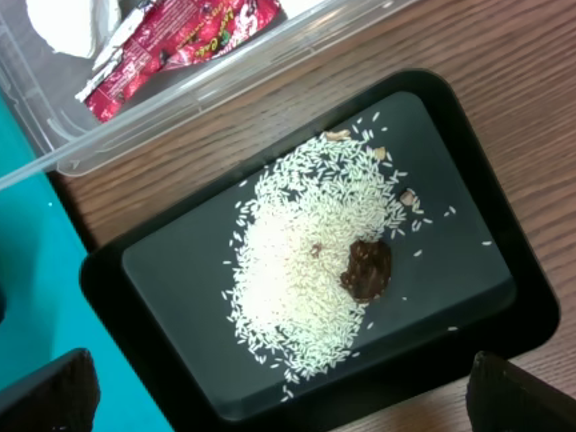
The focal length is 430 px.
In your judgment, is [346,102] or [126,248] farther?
[126,248]

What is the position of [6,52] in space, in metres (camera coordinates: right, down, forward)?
(-0.202, -0.117, 0.303)

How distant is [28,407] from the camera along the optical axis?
70 millimetres

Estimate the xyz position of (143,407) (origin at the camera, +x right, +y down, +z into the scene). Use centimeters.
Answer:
(-12.1, 16.1, 35.9)

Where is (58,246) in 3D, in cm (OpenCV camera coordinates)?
(-18.1, 2.4, 33.5)

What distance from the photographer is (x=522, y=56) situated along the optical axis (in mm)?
266

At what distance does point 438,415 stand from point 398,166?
19.1cm

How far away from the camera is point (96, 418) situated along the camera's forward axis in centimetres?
36.7

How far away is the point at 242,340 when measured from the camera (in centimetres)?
33.2

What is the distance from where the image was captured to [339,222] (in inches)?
11.85

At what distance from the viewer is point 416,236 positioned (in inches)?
11.69

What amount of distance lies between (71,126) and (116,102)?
0.070 meters

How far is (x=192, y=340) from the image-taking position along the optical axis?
33.7cm

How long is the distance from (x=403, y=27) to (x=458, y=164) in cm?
9.4

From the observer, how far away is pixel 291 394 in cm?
33.8

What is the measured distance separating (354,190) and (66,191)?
21.7cm

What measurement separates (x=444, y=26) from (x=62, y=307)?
349 mm

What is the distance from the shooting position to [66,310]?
0.347 meters

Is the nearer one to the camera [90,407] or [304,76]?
[90,407]

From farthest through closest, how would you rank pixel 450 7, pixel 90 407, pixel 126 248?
pixel 126 248 > pixel 450 7 > pixel 90 407

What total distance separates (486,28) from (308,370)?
0.865 ft

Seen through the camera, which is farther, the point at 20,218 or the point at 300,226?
the point at 20,218

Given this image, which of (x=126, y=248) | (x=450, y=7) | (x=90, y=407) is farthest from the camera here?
(x=126, y=248)
